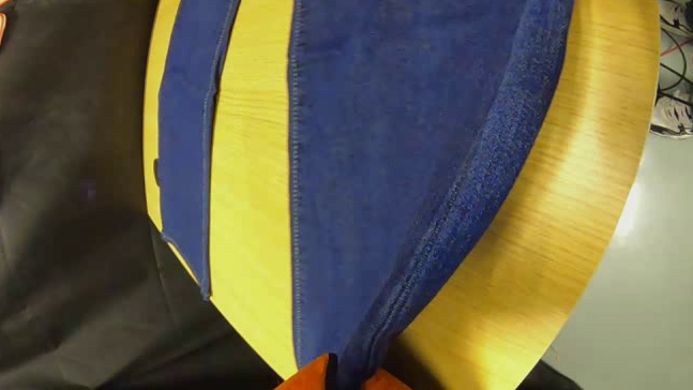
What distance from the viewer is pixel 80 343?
0.613 metres

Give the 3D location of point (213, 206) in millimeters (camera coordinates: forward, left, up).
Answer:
(375, 154, -12)

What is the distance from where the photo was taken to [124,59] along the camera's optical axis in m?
0.584

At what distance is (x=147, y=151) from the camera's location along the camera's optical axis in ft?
2.264

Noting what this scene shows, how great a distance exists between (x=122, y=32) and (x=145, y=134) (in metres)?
0.283

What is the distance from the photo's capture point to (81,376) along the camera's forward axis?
589 millimetres

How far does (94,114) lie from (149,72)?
15.7cm

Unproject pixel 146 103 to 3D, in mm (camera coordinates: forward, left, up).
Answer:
(658, 450, 246)

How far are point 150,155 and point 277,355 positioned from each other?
1.918 ft

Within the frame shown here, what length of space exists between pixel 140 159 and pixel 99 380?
0.708 m

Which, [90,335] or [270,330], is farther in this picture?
[90,335]

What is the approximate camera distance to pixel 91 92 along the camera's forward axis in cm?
55.1

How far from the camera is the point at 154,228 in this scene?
2.588ft

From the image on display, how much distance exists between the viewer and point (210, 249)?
41.1cm

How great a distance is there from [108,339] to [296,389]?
930mm

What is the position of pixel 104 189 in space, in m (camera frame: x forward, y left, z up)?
(0.648, 0.556, 0.030)

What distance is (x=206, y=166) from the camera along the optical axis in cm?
37.0

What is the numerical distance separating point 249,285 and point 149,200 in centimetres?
55.5

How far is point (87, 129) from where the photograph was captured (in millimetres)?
572
